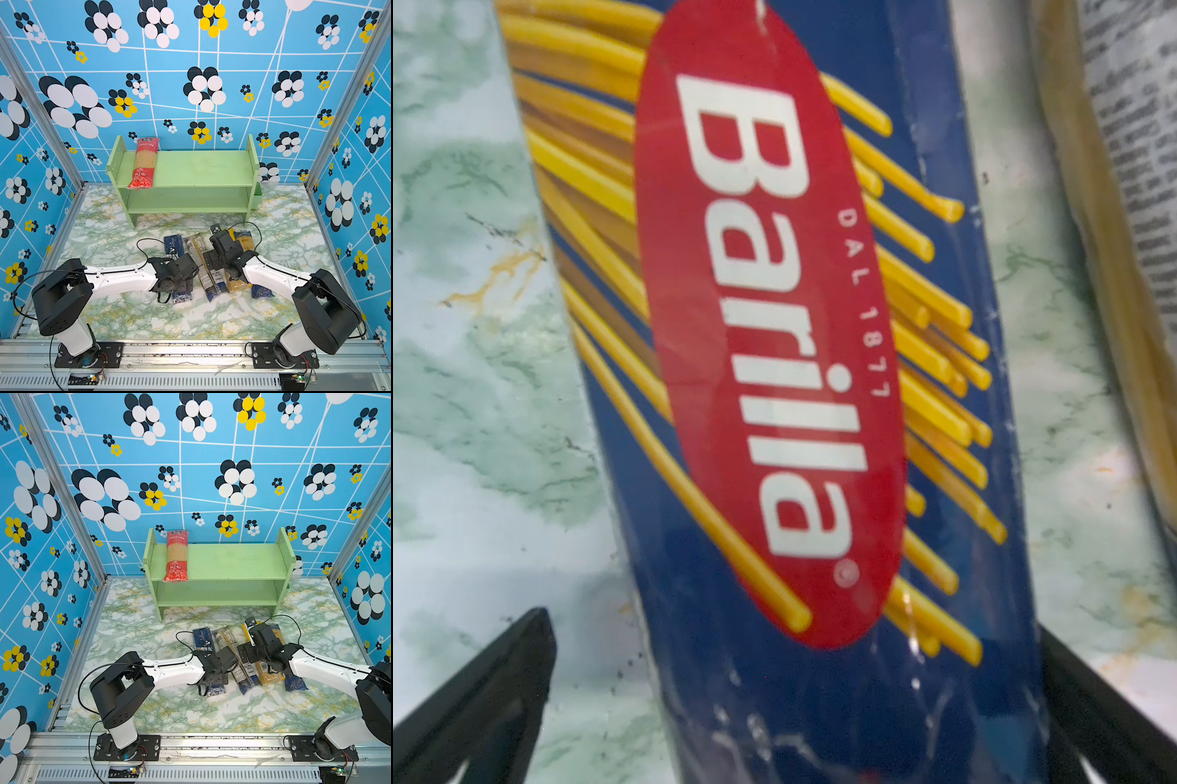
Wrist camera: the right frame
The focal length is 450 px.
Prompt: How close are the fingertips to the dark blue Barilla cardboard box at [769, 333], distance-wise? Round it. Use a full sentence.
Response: The gap between the jaw tips and the dark blue Barilla cardboard box at [769, 333] is about 6 centimeters.

